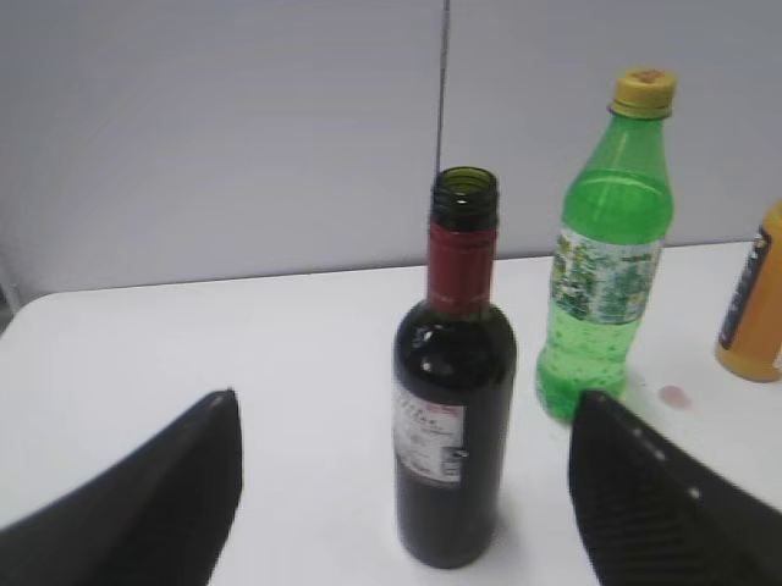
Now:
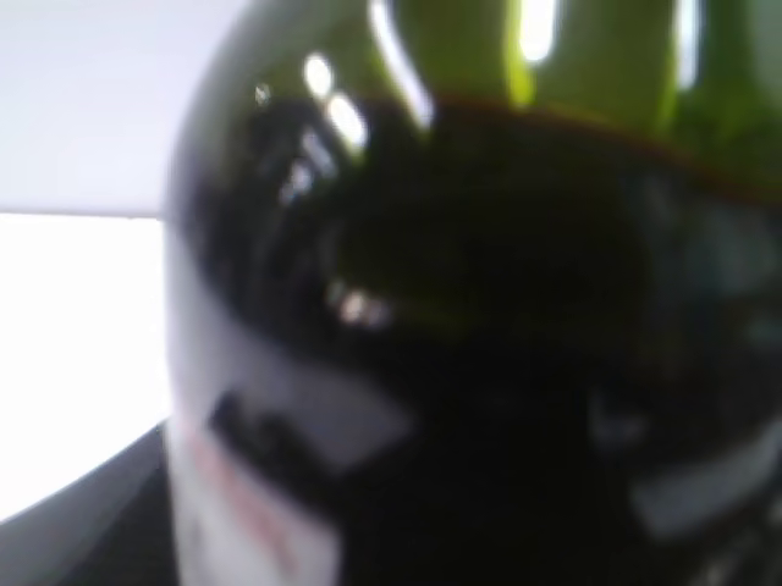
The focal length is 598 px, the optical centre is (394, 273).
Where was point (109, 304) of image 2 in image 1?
[328, 331]
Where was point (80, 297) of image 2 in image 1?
[314, 328]
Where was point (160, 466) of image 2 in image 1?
on the gripper
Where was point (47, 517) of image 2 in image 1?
on the gripper
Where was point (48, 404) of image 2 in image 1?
[320, 378]
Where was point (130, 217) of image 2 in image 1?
[320, 280]
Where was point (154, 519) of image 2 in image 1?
on the gripper
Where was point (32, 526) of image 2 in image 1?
on the gripper
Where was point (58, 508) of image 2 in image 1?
on the gripper
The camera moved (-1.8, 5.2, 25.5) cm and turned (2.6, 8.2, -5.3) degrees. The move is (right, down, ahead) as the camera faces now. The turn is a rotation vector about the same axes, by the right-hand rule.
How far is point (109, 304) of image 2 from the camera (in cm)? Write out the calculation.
Same point in image 1: (328, 331)
Lens distortion: small
With the camera's turn undone = (328, 331) rotated by (-2.6, -8.2, 5.3) degrees = (232, 350)
Disparity in x = 232 − 109 = 123 px
Pixels from centre = 232 − 394 = -162 px
Depth = (focal length × move right − pixels from centre × move ahead) / disparity = (598 × (-1.8) − (-162) × 25.5) / 123 = (-1076.4 − (-4131)) / 123 = 3054.6 / 123 = 24.8 cm
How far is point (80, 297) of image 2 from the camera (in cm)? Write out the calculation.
Same point in image 1: (314, 328)
Lens distortion: small
With the camera's turn undone = (314, 328) rotated by (-2.6, -8.2, 5.3) degrees = (218, 346)
Disparity in x = 218 − 80 = 138 px
Pixels from centre = 218 − 394 = -176 px
Depth = (focal length × move right − pixels from centre × move ahead) / disparity = (598 × (-1.8) − (-176) × 25.5) / 138 = (-1076.4 − (-4488)) / 138 = 3411.6 / 138 = 24.7 cm
